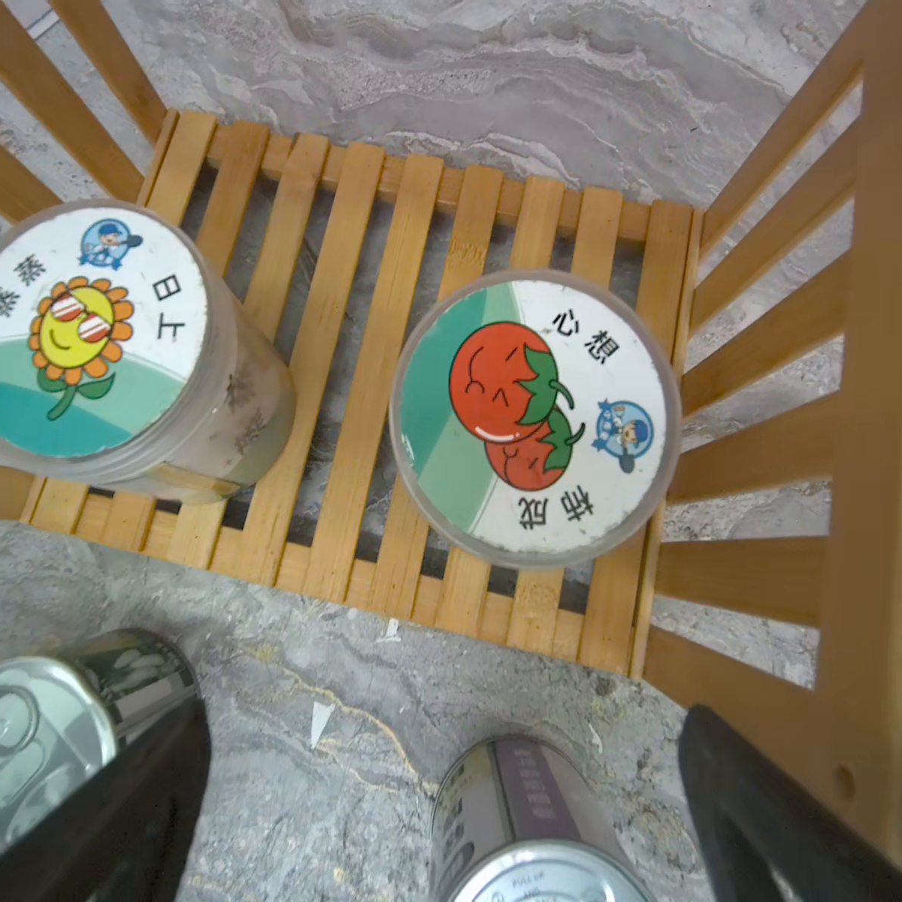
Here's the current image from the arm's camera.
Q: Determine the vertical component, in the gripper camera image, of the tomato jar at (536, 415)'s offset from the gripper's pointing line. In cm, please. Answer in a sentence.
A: Jog 3.0 centimetres up.
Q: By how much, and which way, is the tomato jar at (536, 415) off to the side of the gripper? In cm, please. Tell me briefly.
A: Estimate: 2.6 centimetres right.
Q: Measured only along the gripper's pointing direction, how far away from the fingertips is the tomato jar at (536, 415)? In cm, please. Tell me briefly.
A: Estimated 7.1 centimetres.
